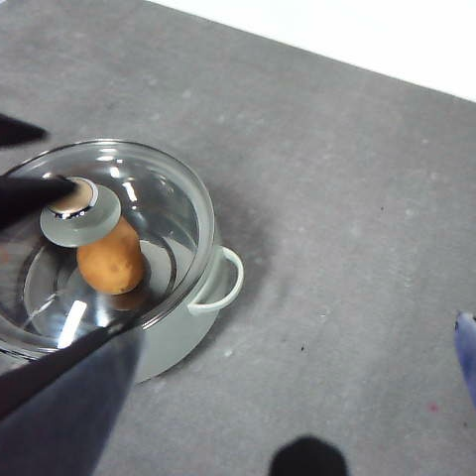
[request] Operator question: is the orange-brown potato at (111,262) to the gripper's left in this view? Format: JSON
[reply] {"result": true}
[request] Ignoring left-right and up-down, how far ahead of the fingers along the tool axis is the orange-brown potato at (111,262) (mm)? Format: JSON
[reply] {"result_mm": 305}
